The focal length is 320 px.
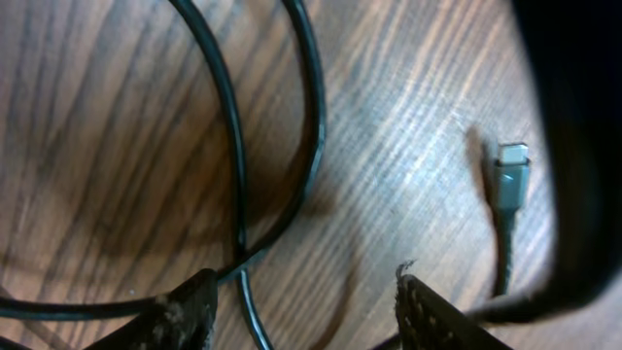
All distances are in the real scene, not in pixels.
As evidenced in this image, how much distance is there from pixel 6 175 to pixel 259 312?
95mm

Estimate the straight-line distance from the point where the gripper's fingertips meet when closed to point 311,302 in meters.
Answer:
0.040

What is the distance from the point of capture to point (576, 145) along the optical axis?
128mm

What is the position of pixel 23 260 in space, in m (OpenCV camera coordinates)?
(-0.094, 0.028, 0.102)

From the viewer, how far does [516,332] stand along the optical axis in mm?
163

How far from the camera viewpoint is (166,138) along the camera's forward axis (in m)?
0.097

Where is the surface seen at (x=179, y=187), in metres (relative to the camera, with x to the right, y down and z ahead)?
(-0.044, 0.004, 0.103)

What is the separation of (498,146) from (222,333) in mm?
132

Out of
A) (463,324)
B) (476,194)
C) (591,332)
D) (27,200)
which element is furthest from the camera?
(591,332)

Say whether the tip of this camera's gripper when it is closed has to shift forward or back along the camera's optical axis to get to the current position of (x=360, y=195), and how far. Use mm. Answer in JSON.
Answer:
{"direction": "forward", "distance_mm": 22}

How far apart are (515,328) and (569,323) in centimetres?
3.4

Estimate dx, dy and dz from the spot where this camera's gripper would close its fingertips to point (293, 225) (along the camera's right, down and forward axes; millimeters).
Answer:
(-6, -16, 21)

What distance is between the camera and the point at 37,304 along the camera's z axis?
10.8cm

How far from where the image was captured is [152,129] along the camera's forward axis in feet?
0.314

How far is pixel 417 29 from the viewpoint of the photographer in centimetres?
10.0

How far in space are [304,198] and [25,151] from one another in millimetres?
85

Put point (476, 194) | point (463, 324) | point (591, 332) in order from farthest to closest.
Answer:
point (591, 332)
point (476, 194)
point (463, 324)

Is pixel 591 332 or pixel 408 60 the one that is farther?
pixel 591 332

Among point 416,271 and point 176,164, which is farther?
point 416,271

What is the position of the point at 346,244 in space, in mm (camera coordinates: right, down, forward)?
(13, 27, 123)

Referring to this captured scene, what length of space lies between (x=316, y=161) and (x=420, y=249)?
2.40 inches

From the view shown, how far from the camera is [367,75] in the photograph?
0.102m

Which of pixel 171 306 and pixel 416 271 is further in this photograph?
pixel 416 271

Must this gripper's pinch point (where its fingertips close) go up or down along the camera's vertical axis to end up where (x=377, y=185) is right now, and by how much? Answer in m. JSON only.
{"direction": "up", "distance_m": 0.030}

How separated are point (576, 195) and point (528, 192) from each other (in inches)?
1.04

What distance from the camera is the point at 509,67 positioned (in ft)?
0.362

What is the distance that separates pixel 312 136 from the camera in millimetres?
106
